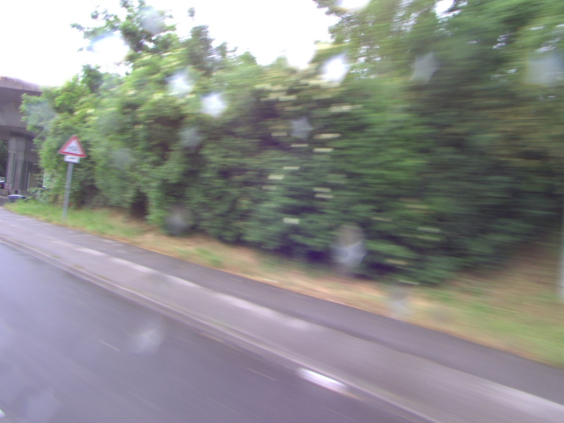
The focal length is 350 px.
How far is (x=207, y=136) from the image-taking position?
9.17 metres

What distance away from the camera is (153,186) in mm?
9910

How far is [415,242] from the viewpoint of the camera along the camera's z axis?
6.23 metres

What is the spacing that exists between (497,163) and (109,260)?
25.3 ft

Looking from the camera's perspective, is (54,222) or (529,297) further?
(54,222)

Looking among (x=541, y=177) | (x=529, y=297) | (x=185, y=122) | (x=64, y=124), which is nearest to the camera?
(x=529, y=297)

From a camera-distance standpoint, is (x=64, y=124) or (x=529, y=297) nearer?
(x=529, y=297)

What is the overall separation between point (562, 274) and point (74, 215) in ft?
51.0

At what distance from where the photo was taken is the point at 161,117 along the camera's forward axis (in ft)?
29.4

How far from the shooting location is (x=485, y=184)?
19.5ft

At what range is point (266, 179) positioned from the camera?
8037mm

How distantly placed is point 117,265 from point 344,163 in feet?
16.4

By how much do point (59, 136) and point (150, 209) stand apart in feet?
18.6

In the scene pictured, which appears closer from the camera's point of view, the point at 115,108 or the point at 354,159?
the point at 354,159

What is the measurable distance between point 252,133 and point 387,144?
125 inches

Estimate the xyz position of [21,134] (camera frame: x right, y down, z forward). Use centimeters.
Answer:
(-2741, -783, 3704)

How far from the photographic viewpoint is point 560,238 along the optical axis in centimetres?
640

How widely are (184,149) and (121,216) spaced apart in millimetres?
6454

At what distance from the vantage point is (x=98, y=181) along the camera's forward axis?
13944mm

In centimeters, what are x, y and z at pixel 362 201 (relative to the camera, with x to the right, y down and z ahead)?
(146, -17, 633)

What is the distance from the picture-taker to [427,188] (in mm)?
6080

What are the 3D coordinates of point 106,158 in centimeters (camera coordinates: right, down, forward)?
(-669, -193, 1343)

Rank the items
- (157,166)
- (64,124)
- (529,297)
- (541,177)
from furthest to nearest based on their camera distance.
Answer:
1. (64,124)
2. (157,166)
3. (541,177)
4. (529,297)
